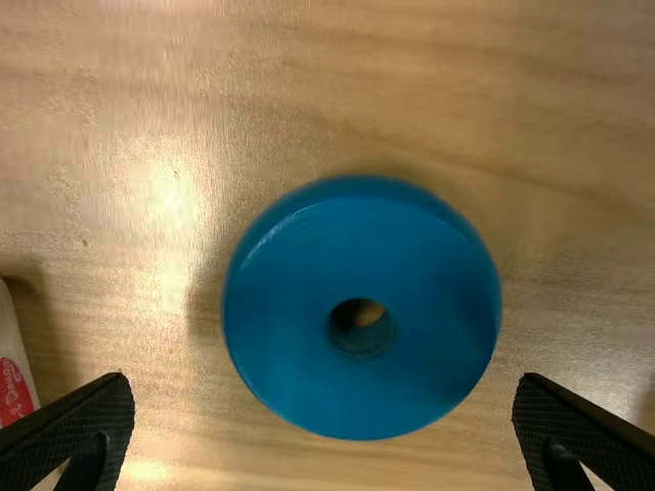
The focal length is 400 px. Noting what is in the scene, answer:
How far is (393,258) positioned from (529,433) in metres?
0.05

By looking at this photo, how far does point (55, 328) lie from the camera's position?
4.65 inches

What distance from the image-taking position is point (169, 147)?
4.00 inches

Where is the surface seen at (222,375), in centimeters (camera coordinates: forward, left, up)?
(12.0, 3.0, -3.9)

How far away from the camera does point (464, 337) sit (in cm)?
9.1

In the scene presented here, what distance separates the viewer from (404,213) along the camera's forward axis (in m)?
0.08

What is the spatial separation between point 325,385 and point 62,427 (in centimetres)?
5.4

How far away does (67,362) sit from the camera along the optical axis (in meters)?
0.12

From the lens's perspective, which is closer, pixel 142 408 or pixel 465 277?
pixel 465 277

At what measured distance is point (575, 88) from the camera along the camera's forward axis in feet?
0.31

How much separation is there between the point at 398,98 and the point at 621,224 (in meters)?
0.07

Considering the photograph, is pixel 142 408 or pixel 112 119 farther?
pixel 142 408

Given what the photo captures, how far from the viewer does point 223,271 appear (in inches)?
4.35

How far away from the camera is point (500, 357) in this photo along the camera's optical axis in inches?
4.49

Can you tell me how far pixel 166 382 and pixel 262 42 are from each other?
0.330 ft

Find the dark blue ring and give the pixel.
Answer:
(292, 306)

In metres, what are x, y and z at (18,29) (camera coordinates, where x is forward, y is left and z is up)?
(0.095, 0.073, 0.053)
